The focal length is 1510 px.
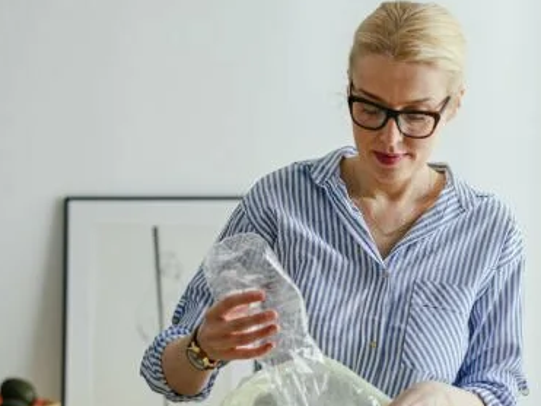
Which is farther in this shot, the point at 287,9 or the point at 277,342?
the point at 287,9

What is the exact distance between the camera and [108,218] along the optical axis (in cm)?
414

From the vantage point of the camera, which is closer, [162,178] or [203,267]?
[203,267]

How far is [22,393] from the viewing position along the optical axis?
388 centimetres

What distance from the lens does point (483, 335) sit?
2.49m

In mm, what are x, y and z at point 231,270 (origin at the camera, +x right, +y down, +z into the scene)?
(-60, 105, 2353)

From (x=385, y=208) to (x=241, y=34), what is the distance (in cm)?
173

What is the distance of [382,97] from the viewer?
7.62ft

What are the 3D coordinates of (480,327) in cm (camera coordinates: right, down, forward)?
(35, 21, 249)

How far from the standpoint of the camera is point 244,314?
2.14 m

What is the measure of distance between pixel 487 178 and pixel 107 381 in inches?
46.0

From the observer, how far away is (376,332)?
95.9 inches

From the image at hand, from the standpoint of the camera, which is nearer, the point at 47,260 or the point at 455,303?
the point at 455,303

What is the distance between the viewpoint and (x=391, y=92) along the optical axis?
231cm

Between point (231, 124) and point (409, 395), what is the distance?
6.69ft

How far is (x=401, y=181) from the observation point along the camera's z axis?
2.44m

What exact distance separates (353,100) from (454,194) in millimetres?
268

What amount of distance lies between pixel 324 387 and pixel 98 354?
192 centimetres

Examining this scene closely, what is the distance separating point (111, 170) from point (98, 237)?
0.19 metres

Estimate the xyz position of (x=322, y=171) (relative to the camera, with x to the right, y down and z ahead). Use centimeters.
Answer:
(9, -5, 250)

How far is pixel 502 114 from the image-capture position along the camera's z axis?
4.09 m
